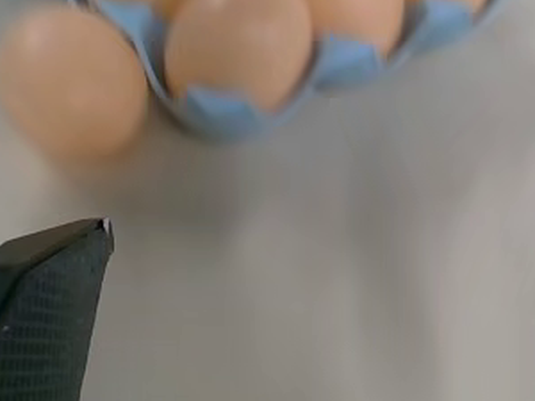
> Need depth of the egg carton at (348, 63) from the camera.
~20.3 cm.
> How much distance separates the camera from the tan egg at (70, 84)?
~17.7 cm.
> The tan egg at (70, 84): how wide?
~4.3 cm.
